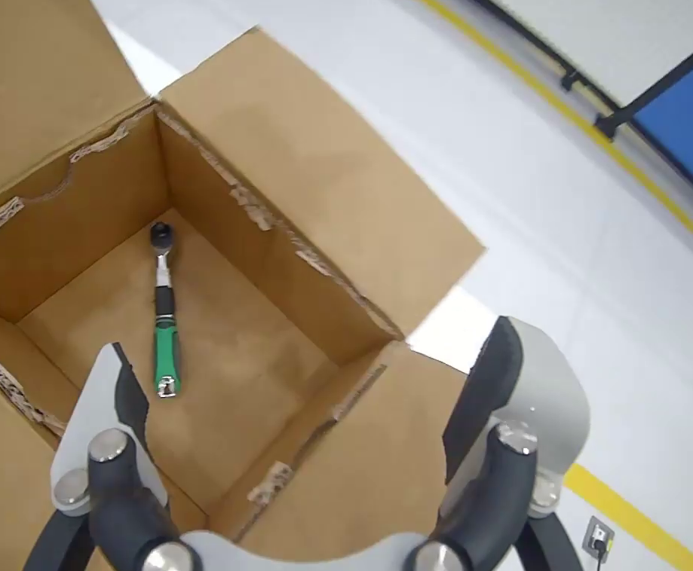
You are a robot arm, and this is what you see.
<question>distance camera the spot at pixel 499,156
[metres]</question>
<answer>1.621 m</answer>
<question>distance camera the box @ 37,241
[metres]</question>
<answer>0.299 m</answer>
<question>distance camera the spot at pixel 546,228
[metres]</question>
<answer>1.560 m</answer>
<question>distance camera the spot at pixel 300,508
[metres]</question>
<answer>0.239 m</answer>
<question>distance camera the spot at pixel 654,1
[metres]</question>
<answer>1.563 m</answer>
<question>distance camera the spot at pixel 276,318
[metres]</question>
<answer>0.442 m</answer>
